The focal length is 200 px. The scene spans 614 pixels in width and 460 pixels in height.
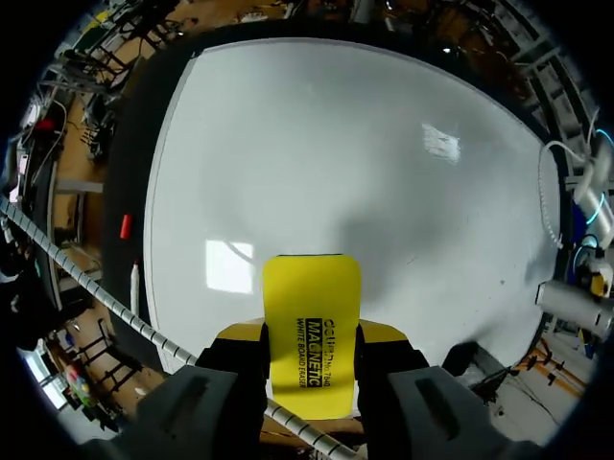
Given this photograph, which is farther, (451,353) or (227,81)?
(451,353)

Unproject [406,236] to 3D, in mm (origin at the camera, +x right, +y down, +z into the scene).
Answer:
(108, 2, 214)

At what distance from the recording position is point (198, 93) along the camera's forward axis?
0.20 meters

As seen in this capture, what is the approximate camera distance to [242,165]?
0.21 m

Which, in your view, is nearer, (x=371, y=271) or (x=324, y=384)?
(x=324, y=384)

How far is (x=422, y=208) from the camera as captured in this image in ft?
0.69

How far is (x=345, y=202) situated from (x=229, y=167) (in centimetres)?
13.7

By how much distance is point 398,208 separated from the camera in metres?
0.21

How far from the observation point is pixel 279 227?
0.702ft

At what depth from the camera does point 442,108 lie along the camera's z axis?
20.0cm

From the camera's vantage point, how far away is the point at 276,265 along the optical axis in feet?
0.31

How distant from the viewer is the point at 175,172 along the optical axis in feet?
0.69

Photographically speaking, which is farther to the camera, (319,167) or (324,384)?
(319,167)

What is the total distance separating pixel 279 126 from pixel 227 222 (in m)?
0.13

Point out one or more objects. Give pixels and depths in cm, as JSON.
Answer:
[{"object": "eraser", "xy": [312, 331], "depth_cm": 9.0}]

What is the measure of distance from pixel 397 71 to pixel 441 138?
11.6 centimetres

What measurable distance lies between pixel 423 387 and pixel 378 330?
0.04m

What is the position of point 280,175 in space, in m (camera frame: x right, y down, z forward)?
(-0.034, -0.063, 0.210)
